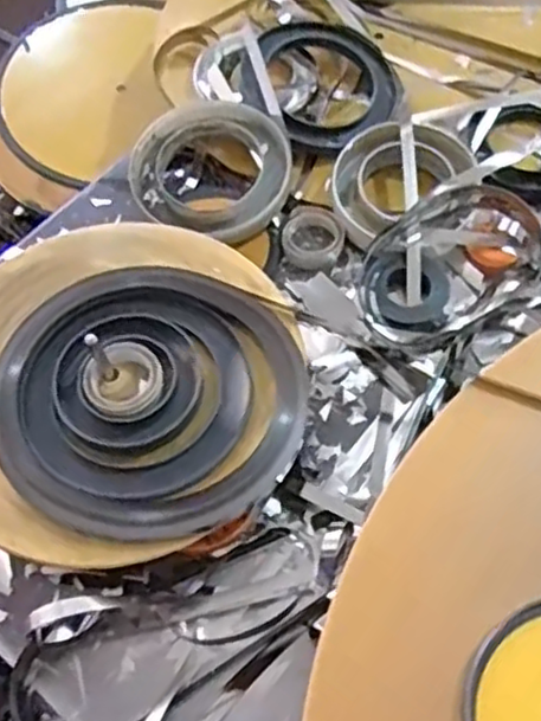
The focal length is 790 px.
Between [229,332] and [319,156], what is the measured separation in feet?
0.816

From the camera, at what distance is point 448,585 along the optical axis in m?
0.517

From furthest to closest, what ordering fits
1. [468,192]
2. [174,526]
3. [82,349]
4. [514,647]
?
[468,192]
[82,349]
[174,526]
[514,647]

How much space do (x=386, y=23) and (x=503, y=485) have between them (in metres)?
0.554

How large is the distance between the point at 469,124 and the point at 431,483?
0.400 metres

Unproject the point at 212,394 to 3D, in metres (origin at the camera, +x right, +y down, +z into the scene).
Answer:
(-0.043, 0.026, 0.593)

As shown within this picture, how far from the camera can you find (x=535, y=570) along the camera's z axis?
1.681 feet

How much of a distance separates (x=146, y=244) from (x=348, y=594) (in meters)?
0.330

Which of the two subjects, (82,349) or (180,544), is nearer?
(180,544)

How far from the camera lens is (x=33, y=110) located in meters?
0.965

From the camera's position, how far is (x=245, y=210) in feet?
2.338

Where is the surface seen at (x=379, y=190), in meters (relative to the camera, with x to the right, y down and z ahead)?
(0.106, -0.164, 0.762)

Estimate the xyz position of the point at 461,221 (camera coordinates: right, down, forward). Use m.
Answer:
(0.173, -0.125, 0.710)

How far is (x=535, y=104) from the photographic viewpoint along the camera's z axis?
786 millimetres

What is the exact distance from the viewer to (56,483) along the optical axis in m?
0.556

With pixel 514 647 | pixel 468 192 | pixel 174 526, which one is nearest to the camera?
pixel 514 647

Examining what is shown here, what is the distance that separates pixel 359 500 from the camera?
606 mm

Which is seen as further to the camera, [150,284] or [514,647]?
[150,284]

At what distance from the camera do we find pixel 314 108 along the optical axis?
791 mm

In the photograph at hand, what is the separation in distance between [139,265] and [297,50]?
0.317 m

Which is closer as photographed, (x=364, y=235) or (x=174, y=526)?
(x=174, y=526)

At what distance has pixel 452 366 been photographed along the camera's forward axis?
64.9cm

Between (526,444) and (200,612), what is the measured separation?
0.865 ft
